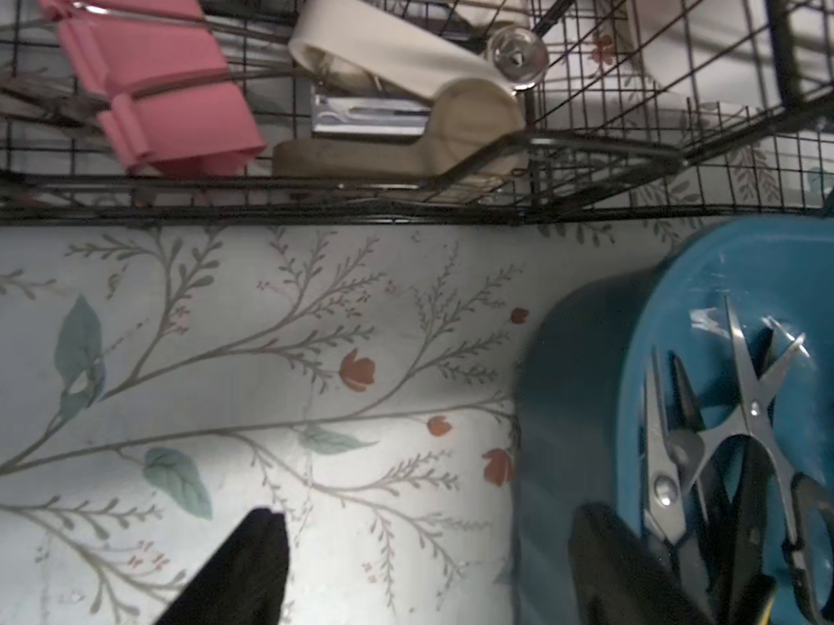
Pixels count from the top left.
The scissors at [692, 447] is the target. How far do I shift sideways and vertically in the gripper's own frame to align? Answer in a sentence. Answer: The sideways and vertical offset from the gripper's axis to the scissors at [692, 447] is 9.3 cm to the right and 4.2 cm down.
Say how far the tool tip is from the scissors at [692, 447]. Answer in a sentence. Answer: The distance from the fingertips to the scissors at [692, 447] is 11.8 cm.
